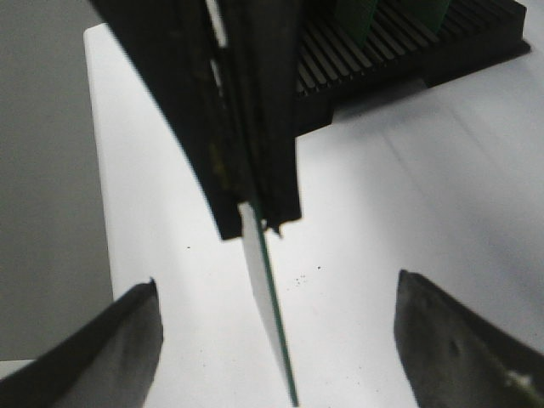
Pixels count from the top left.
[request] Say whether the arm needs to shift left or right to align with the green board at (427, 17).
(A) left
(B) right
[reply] B
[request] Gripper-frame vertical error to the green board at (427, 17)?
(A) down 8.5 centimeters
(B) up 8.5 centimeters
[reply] B
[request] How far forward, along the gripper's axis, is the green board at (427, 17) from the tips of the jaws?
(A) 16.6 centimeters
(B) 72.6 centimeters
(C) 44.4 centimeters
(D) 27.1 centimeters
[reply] D
